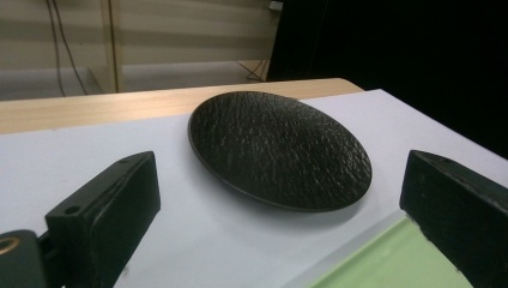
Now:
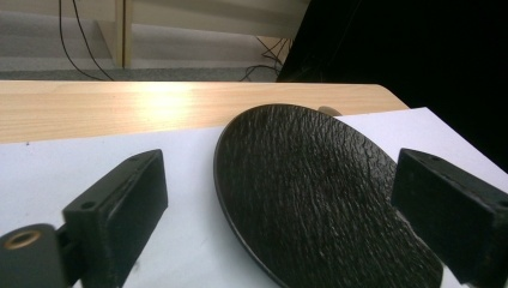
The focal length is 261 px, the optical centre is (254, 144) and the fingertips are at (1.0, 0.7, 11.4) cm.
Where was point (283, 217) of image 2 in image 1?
[244, 160]
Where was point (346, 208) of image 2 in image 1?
[298, 155]
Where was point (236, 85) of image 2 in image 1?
[210, 88]
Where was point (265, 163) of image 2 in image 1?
[230, 131]
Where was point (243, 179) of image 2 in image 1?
[212, 138]
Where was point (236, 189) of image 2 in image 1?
[205, 143]
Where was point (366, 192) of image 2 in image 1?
[315, 145]
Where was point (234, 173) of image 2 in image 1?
[204, 135]
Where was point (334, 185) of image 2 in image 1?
[288, 142]
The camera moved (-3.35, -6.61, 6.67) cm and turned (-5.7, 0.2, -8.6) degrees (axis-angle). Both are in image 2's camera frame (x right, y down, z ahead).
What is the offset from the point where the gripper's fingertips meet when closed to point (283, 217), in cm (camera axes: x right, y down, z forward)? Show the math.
Match in image 1: (244, 160)
Lens distortion: small
Corrected for the turn = (244, 160) rotated by (5.7, -0.2, 8.6) degrees = (243, 132)
Disparity in y = 132 - 217 = -85 px
Pixels from centre = 132 - 144 = -12 px
Depth = (focal length * move down - pixels from centre * move ahead) / disparity = (261 * (-6.61) - (-12) * 6.67) / (-85) = (-1725.21 - (-80.04)) / (-85) = -1645.17 / (-85) = 19.4 cm
Right of the camera = (x - centre x) * depth / focal length = (283 - 254) * 19.4 / 261 = 2.2 cm
Down from the camera = (y - centre y) * depth / focal length = (217 - 144) * 19.4 / 261 = 5.4 cm
Offset = (right, down, depth) - fingertips = (2.2, 5.4, 19.4) - (1.0, 0.7, 11.4) = (1.2, 4.7, 8.0) cm
Between the fingers? no
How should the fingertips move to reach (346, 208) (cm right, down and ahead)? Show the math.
Match in image 1: (298, 155)
Lens distortion: small
Corrected for the turn = (298, 155) rotated by (5.7, -0.2, 8.6) degrees = (297, 135)
Disparity in y = 135 - 208 = -73 px
Pixels from centre = 135 - 144 = -9 px
Depth = (focal length * move down - pixels from centre * move ahead) / disparity = (261 * (-6.61) - (-9) * 6.67) / (-73) = (-1725.21 - (-60.03)) / (-73) = -1665.18 / (-73) = 22.8 cm
Right of the camera = (x - centre x) * depth / focal length = (346 - 254) * 22.8 / 261 = 8.0 cm
Down from the camera = (y - centre y) * depth / focal length = (208 - 144) * 22.8 / 261 = 5.6 cm
Offset = (right, down, depth) - fingertips = (8.0, 5.6, 22.8) - (1.0, 0.7, 11.4) = (7.0, 4.9, 11.4) cm
Between the fingers? no
